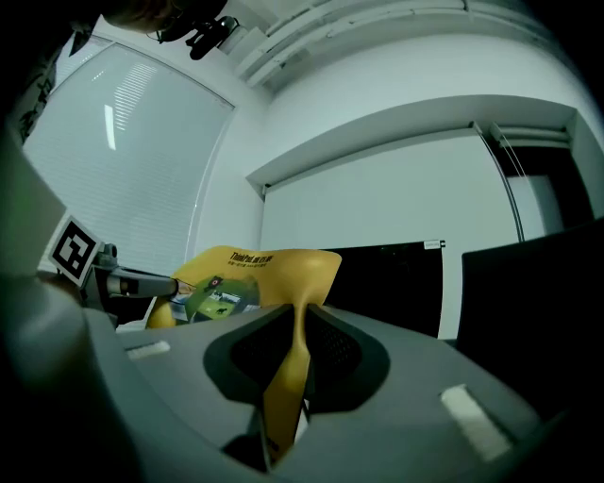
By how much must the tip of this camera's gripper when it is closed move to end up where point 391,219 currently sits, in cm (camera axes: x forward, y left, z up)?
(38.1, -34.3, 12.1)

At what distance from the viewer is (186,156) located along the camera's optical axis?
23.84 inches

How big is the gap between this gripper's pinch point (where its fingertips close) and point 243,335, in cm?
5.1

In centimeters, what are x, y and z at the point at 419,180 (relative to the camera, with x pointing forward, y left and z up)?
(43.8, -45.2, 21.8)

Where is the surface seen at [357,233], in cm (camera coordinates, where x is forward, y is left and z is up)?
(55.8, -22.3, 1.5)

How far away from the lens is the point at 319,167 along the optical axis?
29.09 inches

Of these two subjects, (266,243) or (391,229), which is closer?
(391,229)

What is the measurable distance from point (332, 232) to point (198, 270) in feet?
1.737

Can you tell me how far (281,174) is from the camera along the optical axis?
864mm

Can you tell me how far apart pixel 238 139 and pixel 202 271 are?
106.8 centimetres

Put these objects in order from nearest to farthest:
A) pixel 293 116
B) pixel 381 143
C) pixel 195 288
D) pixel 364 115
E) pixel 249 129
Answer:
pixel 195 288
pixel 364 115
pixel 381 143
pixel 293 116
pixel 249 129

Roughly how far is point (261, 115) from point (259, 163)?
69.4cm

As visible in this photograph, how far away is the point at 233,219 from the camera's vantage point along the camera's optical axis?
81.4 cm

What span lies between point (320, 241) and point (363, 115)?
0.585 metres

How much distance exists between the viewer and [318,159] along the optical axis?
727mm

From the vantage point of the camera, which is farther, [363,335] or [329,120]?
[329,120]

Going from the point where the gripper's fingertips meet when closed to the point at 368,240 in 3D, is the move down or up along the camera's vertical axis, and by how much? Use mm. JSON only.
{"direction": "up", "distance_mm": 42}

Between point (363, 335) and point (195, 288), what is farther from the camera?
point (195, 288)

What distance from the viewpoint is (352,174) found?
61.6 cm

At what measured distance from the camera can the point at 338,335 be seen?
0.070m

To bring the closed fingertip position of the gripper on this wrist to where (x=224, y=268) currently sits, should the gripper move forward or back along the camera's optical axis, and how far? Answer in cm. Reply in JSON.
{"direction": "forward", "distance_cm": 8.8}

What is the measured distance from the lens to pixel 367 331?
0.064m

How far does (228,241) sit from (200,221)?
196 mm

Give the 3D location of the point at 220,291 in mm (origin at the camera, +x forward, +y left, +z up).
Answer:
(165, 107, -70)

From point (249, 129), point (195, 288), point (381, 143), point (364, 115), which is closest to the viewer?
point (195, 288)

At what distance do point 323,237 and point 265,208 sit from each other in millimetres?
489

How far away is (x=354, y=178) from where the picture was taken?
0.606 metres
